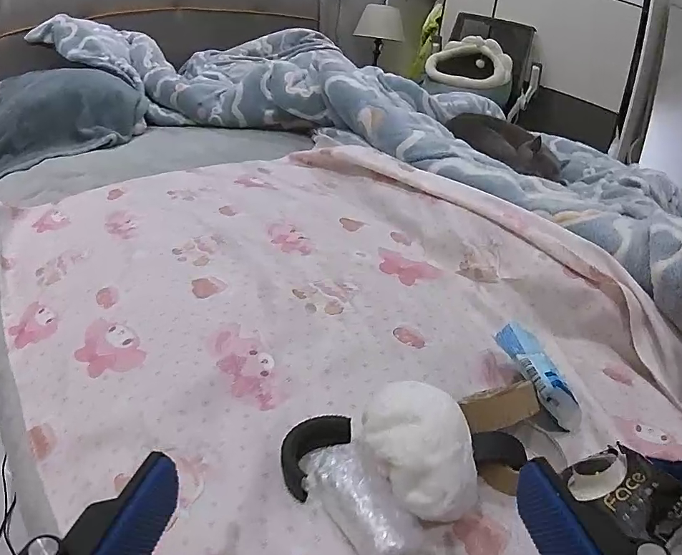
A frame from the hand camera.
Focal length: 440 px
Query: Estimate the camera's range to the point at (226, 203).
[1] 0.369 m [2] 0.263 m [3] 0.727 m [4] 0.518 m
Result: [4]
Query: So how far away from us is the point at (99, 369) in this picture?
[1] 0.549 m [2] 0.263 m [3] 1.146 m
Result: [2]
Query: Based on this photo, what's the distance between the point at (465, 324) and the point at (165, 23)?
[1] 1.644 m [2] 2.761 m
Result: [1]
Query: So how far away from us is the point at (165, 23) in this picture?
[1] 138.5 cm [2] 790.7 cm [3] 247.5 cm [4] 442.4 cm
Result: [1]
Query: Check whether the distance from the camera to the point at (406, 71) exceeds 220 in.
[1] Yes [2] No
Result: [2]
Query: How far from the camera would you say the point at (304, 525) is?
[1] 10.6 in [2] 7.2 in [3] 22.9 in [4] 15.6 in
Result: [2]
